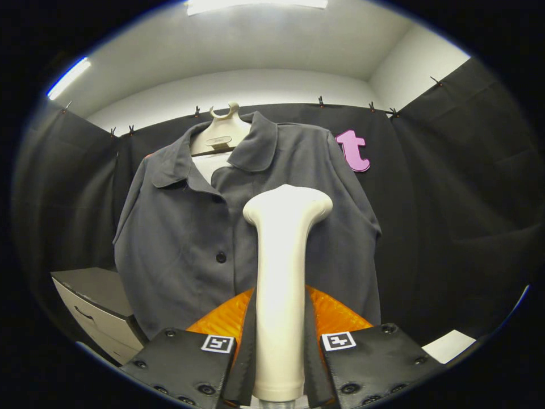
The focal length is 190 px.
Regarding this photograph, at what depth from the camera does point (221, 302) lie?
23.0 cm

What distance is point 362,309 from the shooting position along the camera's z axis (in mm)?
181

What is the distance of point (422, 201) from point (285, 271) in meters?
1.10

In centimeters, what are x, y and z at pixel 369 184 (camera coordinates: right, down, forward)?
(52.0, -13.0, 90.1)

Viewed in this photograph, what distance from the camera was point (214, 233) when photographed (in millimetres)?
260

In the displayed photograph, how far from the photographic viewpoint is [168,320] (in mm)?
222

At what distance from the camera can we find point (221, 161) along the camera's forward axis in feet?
0.98

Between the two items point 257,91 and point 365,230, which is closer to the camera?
point 365,230

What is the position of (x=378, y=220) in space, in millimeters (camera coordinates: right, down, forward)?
(556, 89, 857)

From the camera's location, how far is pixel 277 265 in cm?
12.4

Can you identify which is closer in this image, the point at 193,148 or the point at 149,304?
the point at 149,304

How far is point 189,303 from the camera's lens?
9.25 inches

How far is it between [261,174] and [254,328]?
0.797 feet

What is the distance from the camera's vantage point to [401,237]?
825mm

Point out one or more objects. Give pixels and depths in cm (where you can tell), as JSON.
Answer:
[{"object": "grey drawer cabinet", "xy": [96, 307]}, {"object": "pale hanger form", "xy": [221, 133]}, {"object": "dark grey button-up shirt", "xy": [184, 244], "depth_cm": 26.2}, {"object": "cream garment steamer", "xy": [281, 267], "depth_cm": 12.2}]

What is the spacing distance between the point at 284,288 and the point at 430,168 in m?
1.15

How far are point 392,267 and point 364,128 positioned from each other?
0.97 m
